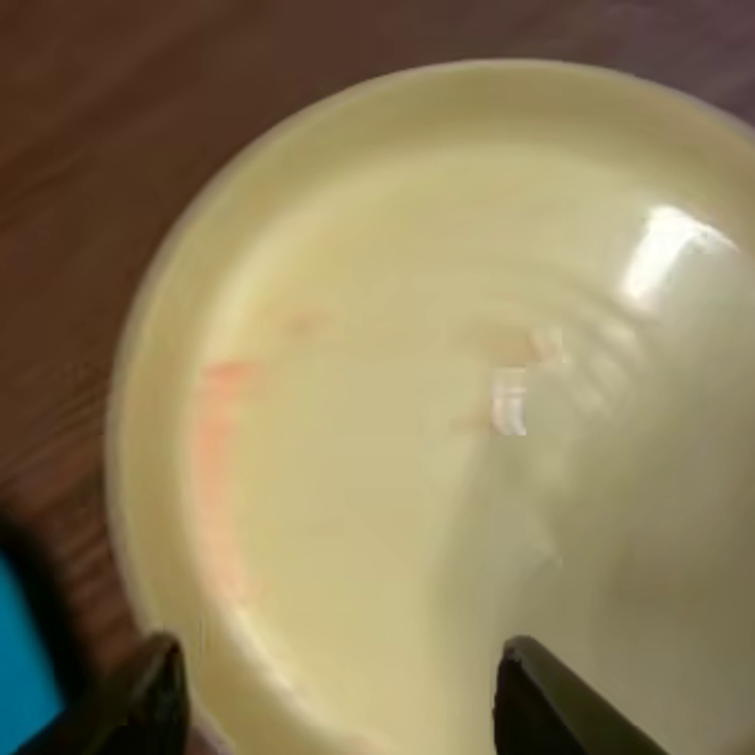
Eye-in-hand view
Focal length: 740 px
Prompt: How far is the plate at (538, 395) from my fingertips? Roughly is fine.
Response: Distance is 4 in.

